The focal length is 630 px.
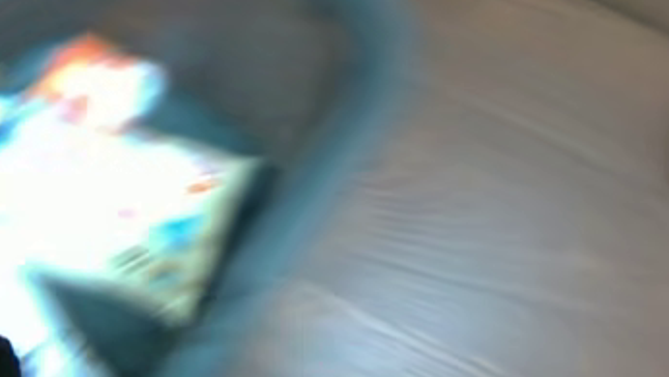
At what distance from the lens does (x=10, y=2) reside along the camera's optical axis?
1.721 ft

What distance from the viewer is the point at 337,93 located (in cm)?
56.3

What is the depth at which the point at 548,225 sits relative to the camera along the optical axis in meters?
0.561

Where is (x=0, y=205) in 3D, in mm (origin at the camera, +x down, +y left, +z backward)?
(12, 232, -437)

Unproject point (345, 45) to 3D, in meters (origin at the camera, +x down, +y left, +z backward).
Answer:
(-0.133, -0.010, -0.577)

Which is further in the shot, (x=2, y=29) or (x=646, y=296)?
(x=646, y=296)

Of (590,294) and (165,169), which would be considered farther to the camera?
(590,294)

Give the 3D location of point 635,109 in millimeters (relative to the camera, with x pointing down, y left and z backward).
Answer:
(-77, -293, -604)

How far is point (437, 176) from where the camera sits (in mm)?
557

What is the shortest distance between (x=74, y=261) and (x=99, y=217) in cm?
3.5

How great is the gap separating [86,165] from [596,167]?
0.443m

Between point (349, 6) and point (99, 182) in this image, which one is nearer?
point (99, 182)

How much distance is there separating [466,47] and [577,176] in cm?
15.9

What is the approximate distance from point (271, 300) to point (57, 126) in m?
0.211

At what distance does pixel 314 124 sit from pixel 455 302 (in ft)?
0.635

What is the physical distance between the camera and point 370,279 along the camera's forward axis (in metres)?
0.525

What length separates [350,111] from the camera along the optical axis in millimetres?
561

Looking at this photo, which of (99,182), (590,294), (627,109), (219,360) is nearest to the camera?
(99,182)

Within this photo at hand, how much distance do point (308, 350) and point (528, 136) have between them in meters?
0.278

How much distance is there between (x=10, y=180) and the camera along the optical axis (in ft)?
1.452

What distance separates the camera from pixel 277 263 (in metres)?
0.517

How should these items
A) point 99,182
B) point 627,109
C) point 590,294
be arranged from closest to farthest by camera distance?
point 99,182 → point 590,294 → point 627,109

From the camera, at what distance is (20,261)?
43.4 centimetres
